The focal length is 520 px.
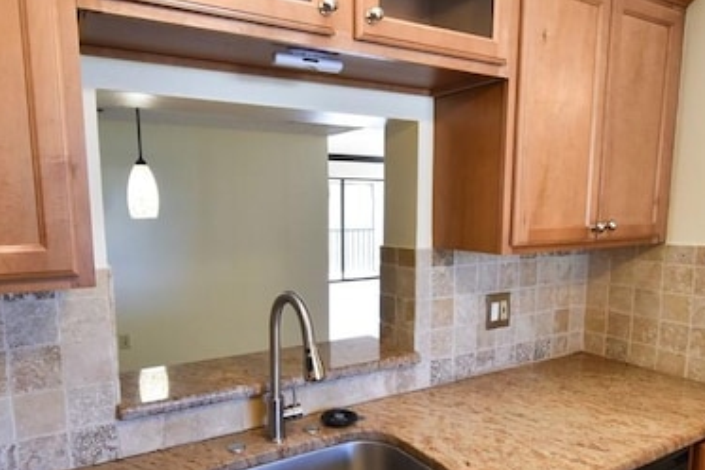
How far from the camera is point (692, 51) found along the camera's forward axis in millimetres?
1815

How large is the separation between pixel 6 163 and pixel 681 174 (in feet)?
6.42

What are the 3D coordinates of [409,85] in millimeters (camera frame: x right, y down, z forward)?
(161, -423, 1552)

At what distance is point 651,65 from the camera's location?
1735 millimetres

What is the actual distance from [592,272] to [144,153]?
2952mm

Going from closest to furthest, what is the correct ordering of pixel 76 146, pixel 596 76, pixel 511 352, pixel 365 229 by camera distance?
pixel 76 146
pixel 596 76
pixel 511 352
pixel 365 229

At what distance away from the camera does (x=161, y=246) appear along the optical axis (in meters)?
3.68

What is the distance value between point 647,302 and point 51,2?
198cm

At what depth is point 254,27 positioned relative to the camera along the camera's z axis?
106 cm

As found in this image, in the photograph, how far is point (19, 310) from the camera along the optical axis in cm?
108

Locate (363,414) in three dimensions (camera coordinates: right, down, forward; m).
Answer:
(0.03, 0.53, 1.48)

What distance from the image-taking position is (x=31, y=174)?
33.0 inches

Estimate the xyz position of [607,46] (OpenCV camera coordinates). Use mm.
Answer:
(745, -545, 1602)

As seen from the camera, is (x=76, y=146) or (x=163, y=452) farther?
(x=163, y=452)

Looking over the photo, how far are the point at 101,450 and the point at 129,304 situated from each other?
260 cm

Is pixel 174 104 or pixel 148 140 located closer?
pixel 174 104

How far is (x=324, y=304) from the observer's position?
13.8 ft

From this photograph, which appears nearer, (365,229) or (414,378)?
(414,378)

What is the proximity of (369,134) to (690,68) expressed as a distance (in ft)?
9.24

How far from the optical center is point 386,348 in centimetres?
172

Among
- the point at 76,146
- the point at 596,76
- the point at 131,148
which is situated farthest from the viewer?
the point at 131,148

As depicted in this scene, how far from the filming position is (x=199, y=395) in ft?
4.18

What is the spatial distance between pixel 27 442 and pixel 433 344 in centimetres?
117
